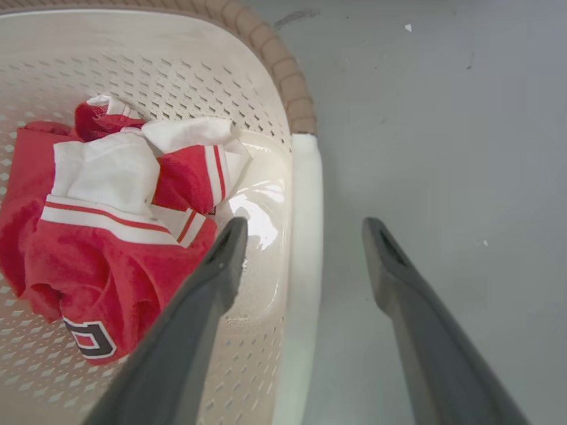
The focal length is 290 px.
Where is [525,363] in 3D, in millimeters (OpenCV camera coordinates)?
(210, 132, 237)

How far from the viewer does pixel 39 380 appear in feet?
0.699

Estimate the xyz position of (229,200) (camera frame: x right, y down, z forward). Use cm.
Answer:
(-5.3, -1.2, 28.7)

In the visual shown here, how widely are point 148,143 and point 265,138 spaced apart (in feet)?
0.354

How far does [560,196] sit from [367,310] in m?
0.194

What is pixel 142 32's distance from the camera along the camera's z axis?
0.168 m

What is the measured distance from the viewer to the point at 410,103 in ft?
0.825

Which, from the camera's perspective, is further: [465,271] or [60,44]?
[465,271]

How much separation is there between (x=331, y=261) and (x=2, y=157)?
31.3cm

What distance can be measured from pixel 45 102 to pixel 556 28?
1.477 ft

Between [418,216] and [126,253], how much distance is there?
238 mm

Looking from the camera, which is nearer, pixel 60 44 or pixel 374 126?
pixel 60 44

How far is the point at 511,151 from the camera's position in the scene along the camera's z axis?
0.778 feet

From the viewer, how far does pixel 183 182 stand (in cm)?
26.4

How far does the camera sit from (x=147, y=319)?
0.220 m

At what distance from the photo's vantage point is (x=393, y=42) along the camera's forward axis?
252mm

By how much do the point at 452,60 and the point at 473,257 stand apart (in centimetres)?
17.4

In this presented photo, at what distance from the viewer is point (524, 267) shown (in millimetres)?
239

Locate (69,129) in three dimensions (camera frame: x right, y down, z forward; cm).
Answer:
(-20.6, -8.0, 28.4)

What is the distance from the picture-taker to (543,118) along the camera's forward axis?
0.231 m
